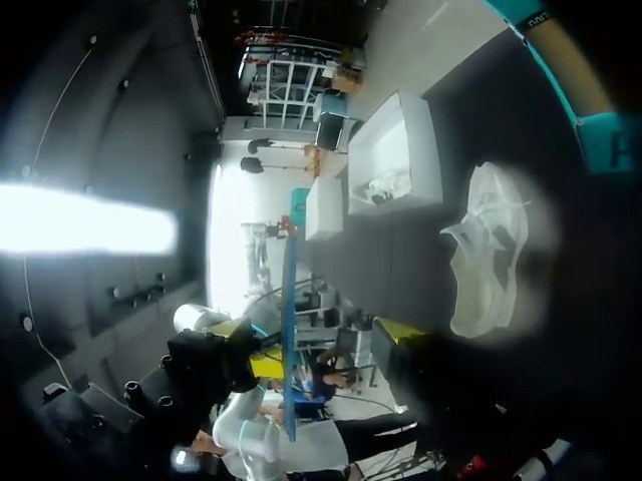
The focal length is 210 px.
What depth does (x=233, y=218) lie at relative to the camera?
4.33 meters

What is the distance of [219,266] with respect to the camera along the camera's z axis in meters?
4.24

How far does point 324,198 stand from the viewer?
44.74 inches

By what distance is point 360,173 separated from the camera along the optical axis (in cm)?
72.5

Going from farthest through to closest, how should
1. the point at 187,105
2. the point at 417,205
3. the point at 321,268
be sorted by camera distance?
the point at 187,105 > the point at 321,268 > the point at 417,205

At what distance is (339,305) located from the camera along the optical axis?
2.81m

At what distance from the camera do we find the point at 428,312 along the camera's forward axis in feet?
1.48

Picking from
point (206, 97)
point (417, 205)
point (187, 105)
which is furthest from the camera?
point (206, 97)

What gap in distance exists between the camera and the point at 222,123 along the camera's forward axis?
4288 millimetres

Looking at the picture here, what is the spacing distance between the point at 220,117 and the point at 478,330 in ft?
18.36

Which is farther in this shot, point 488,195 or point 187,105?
point 187,105

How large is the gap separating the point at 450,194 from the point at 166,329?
14.320ft

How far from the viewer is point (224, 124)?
432.4 centimetres

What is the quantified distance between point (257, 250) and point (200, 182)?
3600mm

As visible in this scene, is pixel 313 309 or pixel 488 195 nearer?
pixel 488 195

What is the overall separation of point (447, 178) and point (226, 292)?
4.57m

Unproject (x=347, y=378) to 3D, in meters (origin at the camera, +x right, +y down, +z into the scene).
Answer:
(0.446, 1.838, 2.402)

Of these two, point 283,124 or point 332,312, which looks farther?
point 283,124

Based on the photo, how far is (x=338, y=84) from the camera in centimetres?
248.0

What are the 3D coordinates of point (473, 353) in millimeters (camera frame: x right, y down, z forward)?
(318, 222, 288)

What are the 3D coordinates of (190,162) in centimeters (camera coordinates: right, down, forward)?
(-286.8, -182.3, 403.8)

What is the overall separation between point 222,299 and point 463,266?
467.6cm

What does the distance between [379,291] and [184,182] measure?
4735 millimetres
